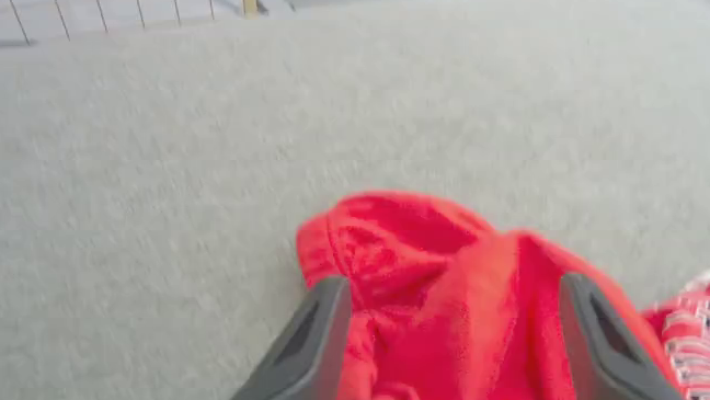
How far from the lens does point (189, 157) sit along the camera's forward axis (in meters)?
0.29

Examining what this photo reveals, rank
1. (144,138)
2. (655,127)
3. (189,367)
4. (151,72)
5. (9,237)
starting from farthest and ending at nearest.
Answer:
(655,127) > (151,72) > (144,138) > (9,237) > (189,367)

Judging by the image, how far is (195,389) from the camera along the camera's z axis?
0.20m

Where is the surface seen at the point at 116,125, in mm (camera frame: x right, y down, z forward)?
(-120, -37, 298)

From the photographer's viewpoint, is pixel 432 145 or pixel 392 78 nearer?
pixel 432 145

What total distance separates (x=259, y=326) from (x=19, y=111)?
0.18 meters

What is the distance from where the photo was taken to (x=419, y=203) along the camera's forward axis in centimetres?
24.6

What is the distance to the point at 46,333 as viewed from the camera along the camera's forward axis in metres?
0.21

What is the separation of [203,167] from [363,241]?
95 millimetres

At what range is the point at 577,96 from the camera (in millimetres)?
387

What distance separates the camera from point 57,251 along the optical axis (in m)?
0.23

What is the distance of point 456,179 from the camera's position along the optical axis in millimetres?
300

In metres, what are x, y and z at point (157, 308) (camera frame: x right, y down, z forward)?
(-0.077, 0.043, 0.221)

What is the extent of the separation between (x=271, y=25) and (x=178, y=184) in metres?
0.17

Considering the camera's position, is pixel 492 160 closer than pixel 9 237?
No

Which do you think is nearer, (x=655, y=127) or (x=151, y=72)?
(x=151, y=72)

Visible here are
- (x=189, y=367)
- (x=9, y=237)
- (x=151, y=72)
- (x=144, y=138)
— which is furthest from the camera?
(x=151, y=72)

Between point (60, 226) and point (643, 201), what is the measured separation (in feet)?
1.01

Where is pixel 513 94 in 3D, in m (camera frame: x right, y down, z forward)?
(0.110, -0.074, 0.375)

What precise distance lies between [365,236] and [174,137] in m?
0.12

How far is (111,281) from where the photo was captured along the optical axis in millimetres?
228

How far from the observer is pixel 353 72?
364 millimetres

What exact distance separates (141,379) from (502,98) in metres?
0.28
